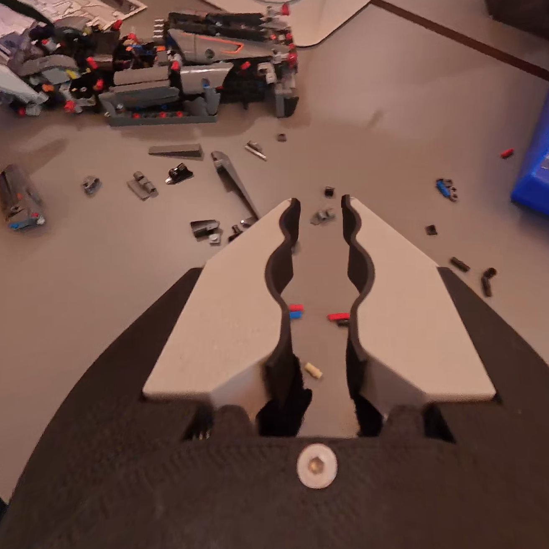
> Estimate the distance between the camera and the spot at pixel (459, 128).
31.3 cm
> How far does the spot at pixel (518, 359) sit from the spot at pixel (43, 379)?
28.0 cm
> Does the spot at pixel (238, 272) lie farther from the camera than the spot at pixel (504, 97)? True or false?
false
> Which is farther out, the spot at pixel (43, 379) or the spot at pixel (337, 453)?
the spot at pixel (43, 379)
